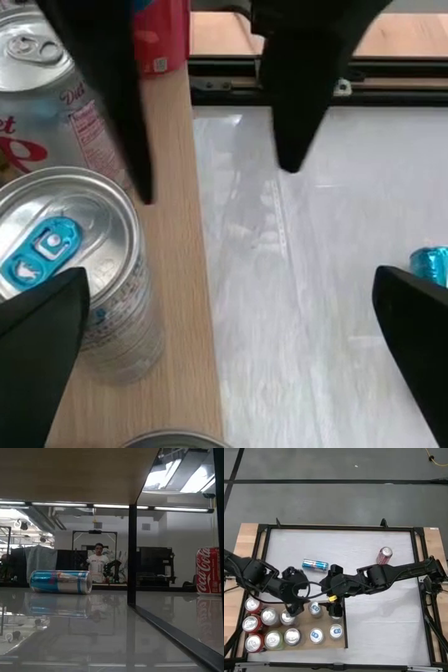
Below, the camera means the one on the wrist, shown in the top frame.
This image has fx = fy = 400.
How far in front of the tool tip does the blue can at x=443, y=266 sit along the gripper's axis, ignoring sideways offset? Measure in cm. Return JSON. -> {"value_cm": 22.8}
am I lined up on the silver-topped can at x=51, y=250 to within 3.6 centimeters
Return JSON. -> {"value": false}
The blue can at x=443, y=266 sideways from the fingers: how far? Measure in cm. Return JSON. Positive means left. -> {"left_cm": -21.4}
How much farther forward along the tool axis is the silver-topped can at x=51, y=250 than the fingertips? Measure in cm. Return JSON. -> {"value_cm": 1.5}
